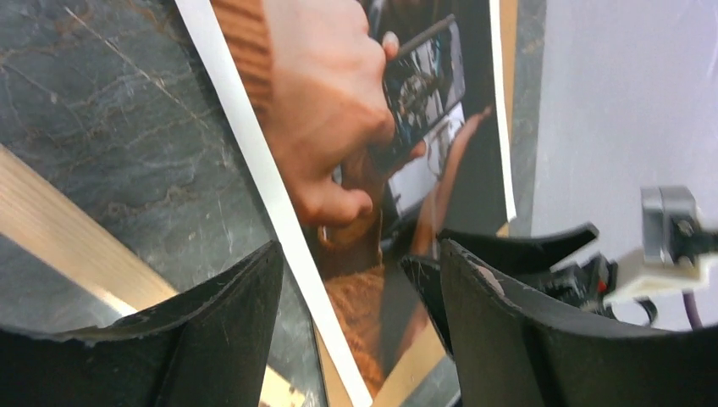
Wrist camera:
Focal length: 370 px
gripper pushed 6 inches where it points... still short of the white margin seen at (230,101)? No.
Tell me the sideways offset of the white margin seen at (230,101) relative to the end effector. Left by 2.4 inches.
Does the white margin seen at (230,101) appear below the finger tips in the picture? No.
